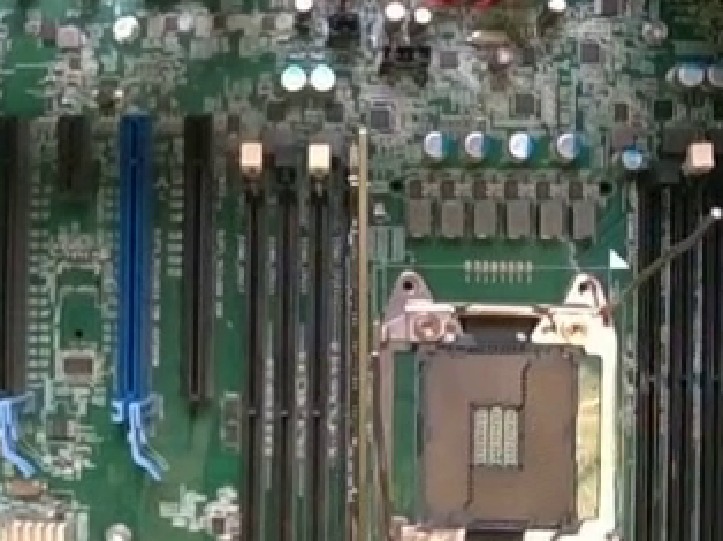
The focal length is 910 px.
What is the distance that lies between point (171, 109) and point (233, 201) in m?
0.037

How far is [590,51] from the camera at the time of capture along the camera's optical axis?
29.9cm

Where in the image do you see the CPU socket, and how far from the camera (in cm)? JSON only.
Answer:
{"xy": [503, 443], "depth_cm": 29.7}

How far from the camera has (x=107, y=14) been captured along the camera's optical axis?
294 mm

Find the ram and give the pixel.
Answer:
(360, 364)

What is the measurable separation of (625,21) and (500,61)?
0.046 meters

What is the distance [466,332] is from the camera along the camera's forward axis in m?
0.296

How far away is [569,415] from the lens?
298mm

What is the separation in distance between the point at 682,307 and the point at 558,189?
54mm

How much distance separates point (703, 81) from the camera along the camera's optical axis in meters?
0.297

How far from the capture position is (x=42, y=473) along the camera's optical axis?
11.52 inches

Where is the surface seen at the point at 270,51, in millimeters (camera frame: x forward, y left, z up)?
(296, 30, 72)

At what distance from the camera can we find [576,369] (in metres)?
0.297

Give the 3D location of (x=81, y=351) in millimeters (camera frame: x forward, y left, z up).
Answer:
(293, 92, -27)

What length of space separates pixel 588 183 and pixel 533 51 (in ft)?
0.152

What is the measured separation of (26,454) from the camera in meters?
0.292
